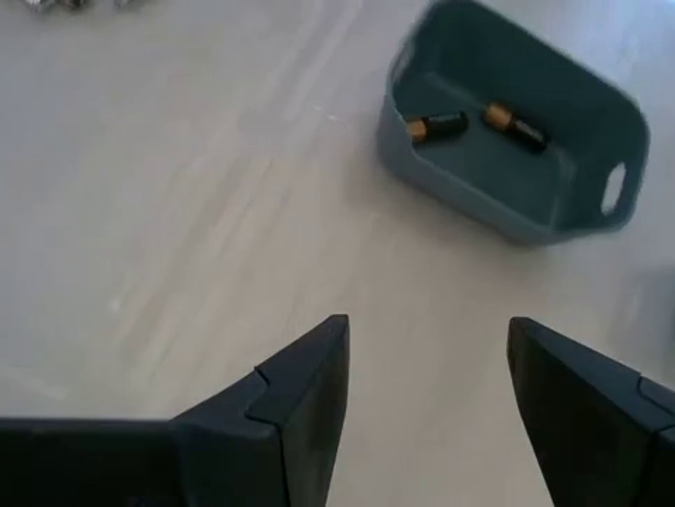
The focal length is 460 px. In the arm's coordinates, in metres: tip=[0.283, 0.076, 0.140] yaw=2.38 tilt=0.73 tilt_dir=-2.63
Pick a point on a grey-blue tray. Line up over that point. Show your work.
Grey-blue tray: pixel (581, 179)
Going straight down, the gripper lands at: (324, 384)
Error right in the picture ≈ 0.168 m
Error up in the picture ≈ 0.135 m
Picture right, in the arm's axes = (cos(yaw), sin(yaw)) = (cos(2.38), sin(2.38)) = (-0.724, 0.690)
Picture up, in the arm's axes = (-sin(yaw), cos(yaw)) = (-0.690, -0.724)
Move = error right × picture right + error up × picture up = 0.168 × (-0.724, 0.690) + 0.135 × (-0.690, -0.724) = (-0.215, 0.018) m
Target = tip + move = (0.283, 0.076) + (-0.215, 0.018) = (0.068, 0.094) m
Distance to move = √((-0.215)² + 0.018²) = 0.216 m
Lined up to begin with (within 0.02 m)? 0.216 ≥ 0.02, so no
